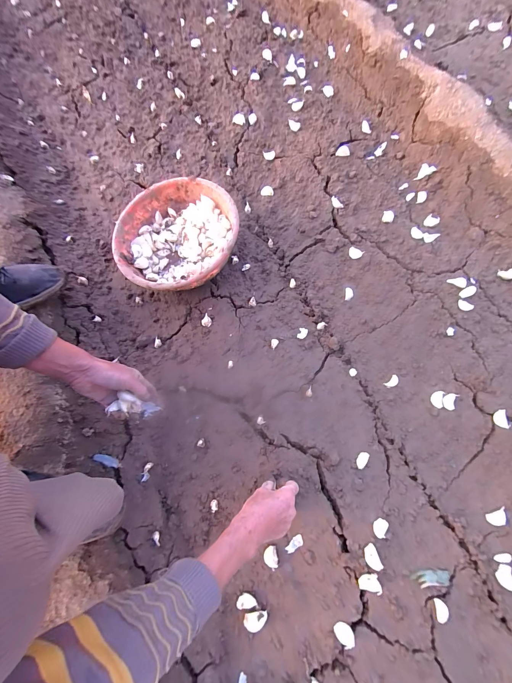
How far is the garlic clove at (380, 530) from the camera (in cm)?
50.0
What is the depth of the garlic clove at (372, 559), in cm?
48.1
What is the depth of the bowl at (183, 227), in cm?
65.9
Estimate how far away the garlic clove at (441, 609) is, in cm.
45.9
